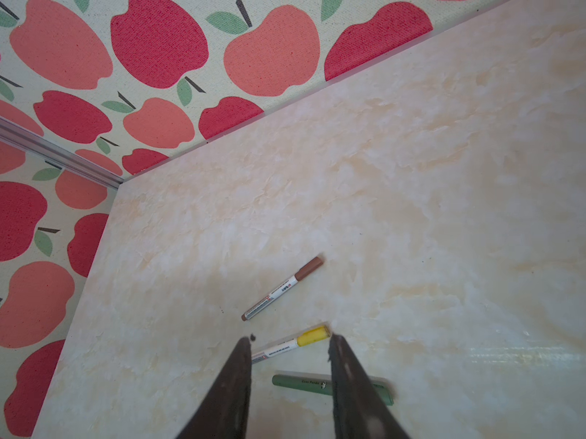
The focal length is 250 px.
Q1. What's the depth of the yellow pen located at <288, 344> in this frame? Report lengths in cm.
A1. Roughly 31.4 cm.

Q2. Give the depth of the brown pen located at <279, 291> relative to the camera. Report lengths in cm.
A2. 34.3 cm, roughly.

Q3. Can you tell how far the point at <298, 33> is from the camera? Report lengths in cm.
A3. Looks like 40.8 cm.

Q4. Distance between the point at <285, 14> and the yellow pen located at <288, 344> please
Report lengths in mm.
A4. approx 462 mm

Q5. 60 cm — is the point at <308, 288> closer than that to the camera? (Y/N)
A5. Y

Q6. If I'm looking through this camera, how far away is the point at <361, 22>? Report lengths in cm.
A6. I'd estimate 38.9 cm.

